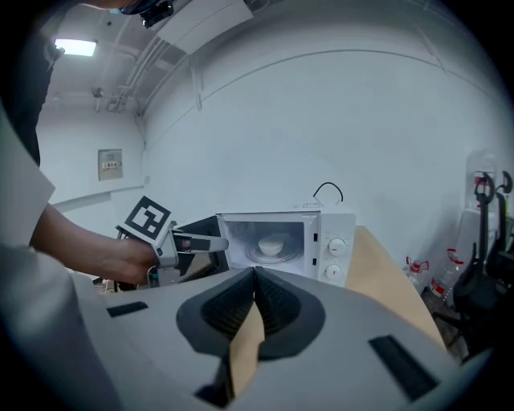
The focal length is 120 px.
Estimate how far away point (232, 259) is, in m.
0.439
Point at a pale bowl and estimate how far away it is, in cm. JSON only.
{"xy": [271, 244], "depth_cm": 43.5}
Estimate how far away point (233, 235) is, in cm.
48.1
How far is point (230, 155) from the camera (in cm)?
93.4
